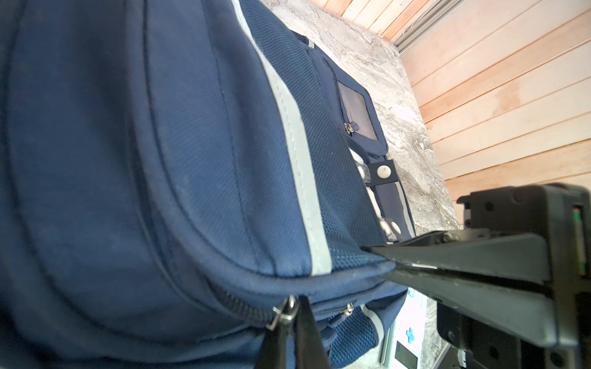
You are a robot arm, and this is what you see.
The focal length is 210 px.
Q: Estimate the distance from the camera to the metal zip slider seen at (283, 314). (Unit: inches)
Not visible? Then just say 'absent'.
A: 3.1in or so.
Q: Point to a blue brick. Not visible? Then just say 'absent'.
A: absent
